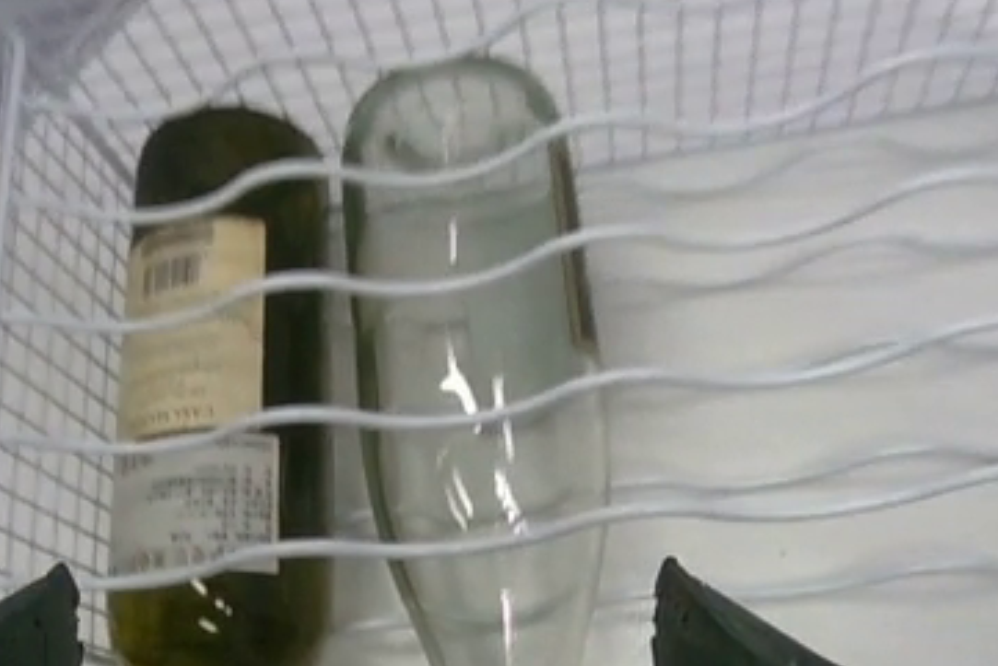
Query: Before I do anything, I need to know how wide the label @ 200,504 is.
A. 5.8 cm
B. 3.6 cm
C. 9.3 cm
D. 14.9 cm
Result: B
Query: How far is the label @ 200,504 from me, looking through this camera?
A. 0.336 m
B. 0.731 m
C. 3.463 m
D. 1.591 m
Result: A
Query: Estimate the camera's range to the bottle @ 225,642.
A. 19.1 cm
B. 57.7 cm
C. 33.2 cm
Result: C
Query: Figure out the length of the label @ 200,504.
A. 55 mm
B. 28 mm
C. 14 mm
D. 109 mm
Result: A
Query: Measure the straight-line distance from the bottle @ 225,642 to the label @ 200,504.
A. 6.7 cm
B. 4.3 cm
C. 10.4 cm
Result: B
